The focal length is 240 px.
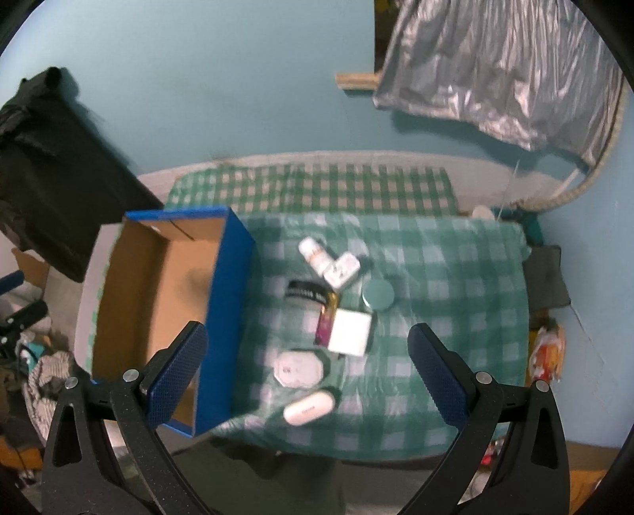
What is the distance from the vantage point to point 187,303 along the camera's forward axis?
0.363 meters

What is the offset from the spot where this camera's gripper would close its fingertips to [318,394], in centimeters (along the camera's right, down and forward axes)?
(1.4, 14.2, 15.0)

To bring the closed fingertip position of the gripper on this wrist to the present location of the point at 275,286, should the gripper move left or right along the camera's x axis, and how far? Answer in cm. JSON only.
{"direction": "left", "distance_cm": 4.8}

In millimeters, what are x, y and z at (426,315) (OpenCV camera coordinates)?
(168, 83, 306)

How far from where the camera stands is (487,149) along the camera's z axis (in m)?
0.651

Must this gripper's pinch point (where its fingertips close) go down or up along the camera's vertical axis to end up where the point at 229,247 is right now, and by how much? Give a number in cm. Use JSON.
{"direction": "up", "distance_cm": 4.8}

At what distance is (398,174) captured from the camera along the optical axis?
2.673 feet

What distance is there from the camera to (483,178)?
0.780 meters

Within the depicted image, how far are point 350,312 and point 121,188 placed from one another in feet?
3.866

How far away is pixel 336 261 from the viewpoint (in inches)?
13.46

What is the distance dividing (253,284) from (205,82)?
0.655 meters

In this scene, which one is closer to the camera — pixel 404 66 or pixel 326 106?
pixel 404 66

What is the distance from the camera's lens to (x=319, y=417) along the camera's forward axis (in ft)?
0.895

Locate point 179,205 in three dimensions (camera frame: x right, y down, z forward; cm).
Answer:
(-53.6, -21.2, 91.7)

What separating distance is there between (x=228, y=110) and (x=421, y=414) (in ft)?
3.003

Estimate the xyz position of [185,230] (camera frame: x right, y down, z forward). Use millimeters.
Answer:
(-212, -45, 389)

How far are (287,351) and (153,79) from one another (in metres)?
0.871

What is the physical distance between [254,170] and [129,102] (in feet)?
1.959

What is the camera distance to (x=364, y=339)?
0.991 ft

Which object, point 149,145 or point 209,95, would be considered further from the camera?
point 149,145

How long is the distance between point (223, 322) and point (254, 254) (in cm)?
12.1

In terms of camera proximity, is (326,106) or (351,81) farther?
(326,106)

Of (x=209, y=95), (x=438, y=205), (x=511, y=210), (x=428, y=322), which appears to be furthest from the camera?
(x=511, y=210)

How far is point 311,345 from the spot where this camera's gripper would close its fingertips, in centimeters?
20.8

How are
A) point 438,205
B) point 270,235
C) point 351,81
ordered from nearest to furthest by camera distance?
1. point 270,235
2. point 351,81
3. point 438,205

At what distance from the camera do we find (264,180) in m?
0.885

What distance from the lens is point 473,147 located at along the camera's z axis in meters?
0.666
